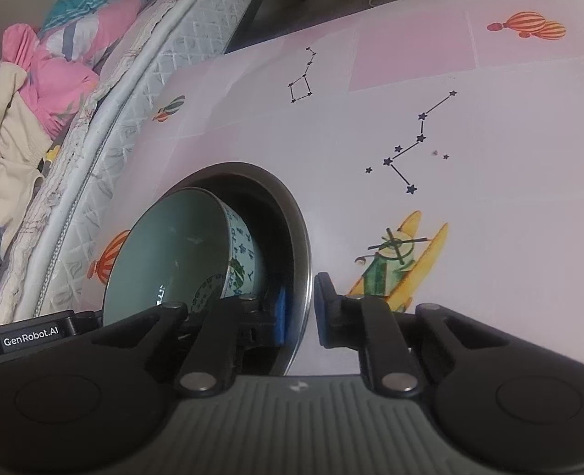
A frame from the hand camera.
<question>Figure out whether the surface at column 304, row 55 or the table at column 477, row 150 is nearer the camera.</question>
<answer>The table at column 477, row 150.</answer>
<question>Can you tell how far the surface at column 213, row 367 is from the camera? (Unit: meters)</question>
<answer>I'd say 0.064 m.</answer>
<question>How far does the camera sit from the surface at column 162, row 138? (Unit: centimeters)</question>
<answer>The camera is 37.1 cm from the surface at column 162, row 138.</answer>
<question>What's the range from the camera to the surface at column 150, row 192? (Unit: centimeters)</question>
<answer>Estimated at 33.5 cm.</answer>
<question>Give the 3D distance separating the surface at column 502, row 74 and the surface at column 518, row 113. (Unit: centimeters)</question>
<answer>Best guess: 3.5 cm.</answer>
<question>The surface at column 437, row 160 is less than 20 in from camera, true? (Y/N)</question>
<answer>Y</answer>
